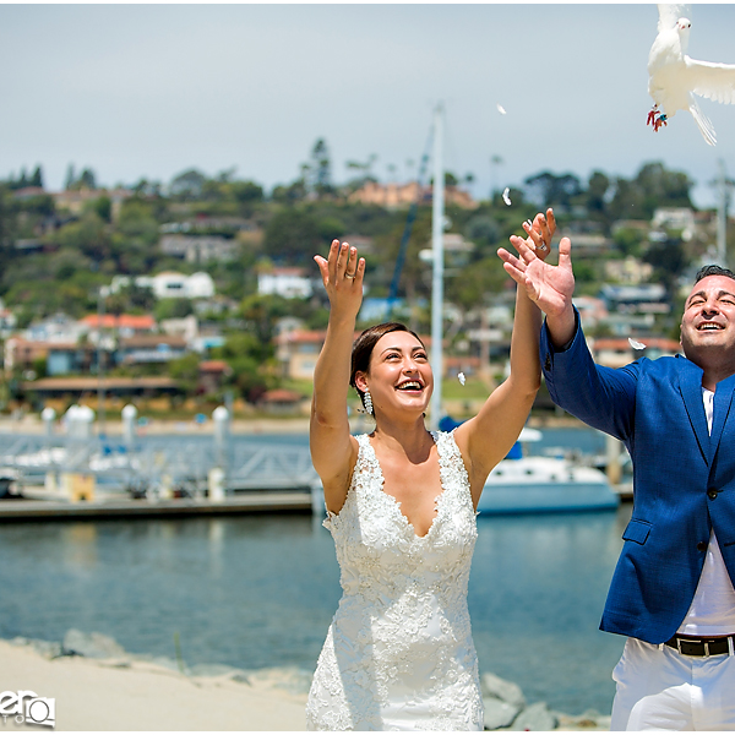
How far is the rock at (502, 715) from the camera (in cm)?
848.0
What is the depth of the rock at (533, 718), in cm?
827.3
